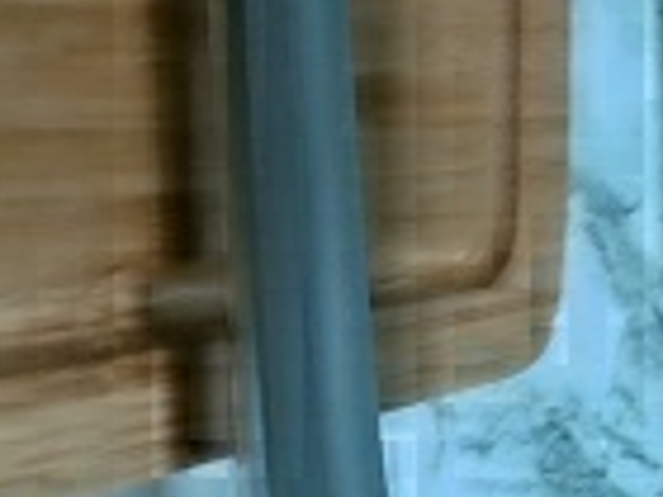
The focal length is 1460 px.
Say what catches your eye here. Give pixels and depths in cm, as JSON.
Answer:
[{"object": "handle", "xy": [300, 281], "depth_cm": 16.9}]

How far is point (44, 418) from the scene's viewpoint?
158 mm

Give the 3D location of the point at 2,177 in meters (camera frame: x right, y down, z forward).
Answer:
(-0.035, -0.007, 0.153)

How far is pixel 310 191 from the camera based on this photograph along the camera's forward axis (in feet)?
0.555

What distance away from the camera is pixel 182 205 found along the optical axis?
175 mm

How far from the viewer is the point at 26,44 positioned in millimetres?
155

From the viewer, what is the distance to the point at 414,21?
21.3 centimetres

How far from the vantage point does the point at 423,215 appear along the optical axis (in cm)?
21.5

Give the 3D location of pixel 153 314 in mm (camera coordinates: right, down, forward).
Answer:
(-21, 8, 171)

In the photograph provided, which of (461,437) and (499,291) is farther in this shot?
(461,437)

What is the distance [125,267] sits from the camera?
0.167 meters

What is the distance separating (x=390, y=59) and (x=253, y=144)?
4.6 centimetres

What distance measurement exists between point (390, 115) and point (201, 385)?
5.4cm

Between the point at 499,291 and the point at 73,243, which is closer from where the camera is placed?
the point at 73,243

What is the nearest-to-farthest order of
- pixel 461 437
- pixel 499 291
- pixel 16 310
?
pixel 16 310, pixel 499 291, pixel 461 437

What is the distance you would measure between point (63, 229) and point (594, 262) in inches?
6.20

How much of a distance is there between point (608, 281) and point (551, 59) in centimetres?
6.9

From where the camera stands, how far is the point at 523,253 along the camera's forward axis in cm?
23.7
